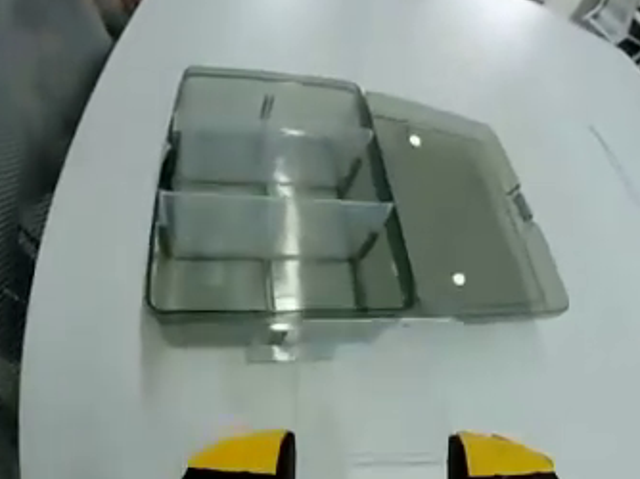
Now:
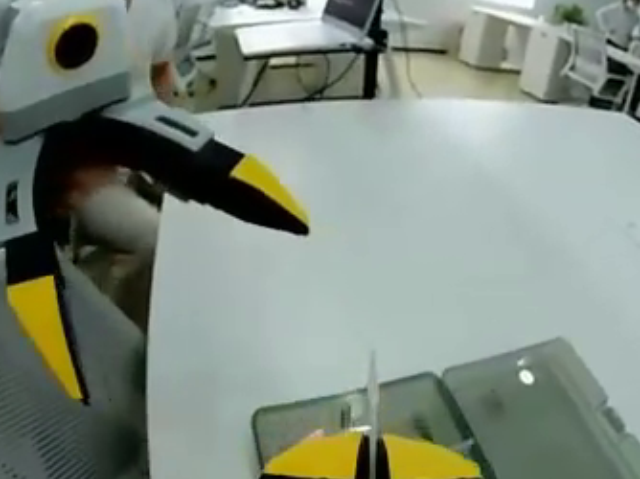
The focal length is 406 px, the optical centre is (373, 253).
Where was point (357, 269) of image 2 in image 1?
[319, 37]
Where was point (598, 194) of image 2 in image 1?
[569, 80]
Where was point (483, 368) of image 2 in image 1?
[406, 109]
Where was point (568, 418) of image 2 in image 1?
[476, 184]
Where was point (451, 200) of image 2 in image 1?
[425, 25]
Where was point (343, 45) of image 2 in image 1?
out of view
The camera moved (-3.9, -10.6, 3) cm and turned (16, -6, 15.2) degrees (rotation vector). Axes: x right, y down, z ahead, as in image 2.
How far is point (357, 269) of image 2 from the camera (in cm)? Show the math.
Match in image 1: (319, 37)
Lens distortion: too large to triangulate
Estimated depth: about 37.9 cm
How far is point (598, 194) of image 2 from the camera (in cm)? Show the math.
Match in image 1: (569, 80)
Lens distortion: too large to triangulate
Estimated depth: about 54.7 cm
